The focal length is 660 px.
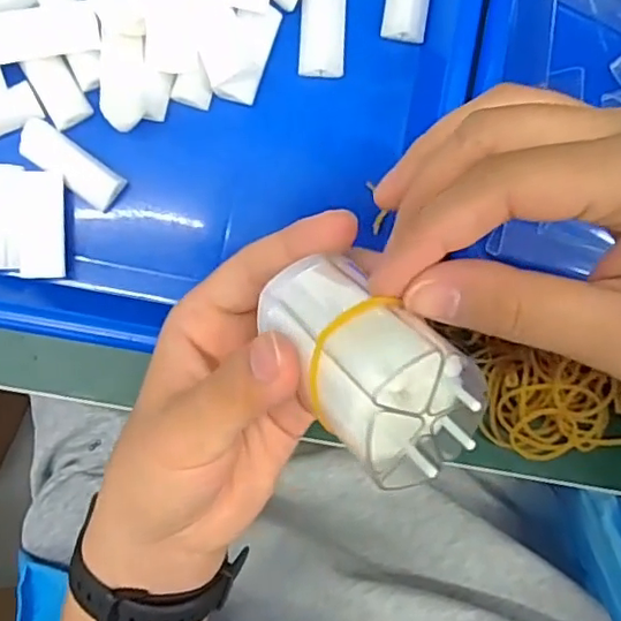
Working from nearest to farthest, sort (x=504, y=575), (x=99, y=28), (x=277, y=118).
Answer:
(x=99, y=28) < (x=277, y=118) < (x=504, y=575)

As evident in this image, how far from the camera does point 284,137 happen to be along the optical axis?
0.310 m

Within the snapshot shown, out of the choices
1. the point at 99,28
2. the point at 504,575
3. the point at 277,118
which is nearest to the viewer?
the point at 99,28

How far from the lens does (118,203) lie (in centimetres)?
29.7

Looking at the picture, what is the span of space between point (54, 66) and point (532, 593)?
33.1cm

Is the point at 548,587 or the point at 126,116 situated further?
the point at 548,587

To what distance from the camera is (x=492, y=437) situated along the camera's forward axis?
1.073 feet

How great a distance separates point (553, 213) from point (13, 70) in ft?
0.792

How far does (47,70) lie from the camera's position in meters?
0.284

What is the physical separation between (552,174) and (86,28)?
0.702ft

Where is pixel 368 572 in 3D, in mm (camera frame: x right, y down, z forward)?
(30, 136, 358)

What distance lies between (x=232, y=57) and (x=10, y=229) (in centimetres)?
12.1

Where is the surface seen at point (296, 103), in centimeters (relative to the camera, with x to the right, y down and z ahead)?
(-0.7, -9.9, 30.6)

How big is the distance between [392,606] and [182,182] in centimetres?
22.1

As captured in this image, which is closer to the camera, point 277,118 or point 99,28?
point 99,28

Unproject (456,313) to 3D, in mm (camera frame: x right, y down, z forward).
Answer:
(39, 1, 174)

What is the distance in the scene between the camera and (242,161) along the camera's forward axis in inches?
12.22

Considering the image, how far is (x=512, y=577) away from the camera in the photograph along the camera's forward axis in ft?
1.119

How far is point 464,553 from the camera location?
0.357 m

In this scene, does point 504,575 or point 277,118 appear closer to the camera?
point 277,118

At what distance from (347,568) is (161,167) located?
0.222 meters

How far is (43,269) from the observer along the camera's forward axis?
281mm

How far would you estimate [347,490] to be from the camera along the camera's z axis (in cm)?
40.8
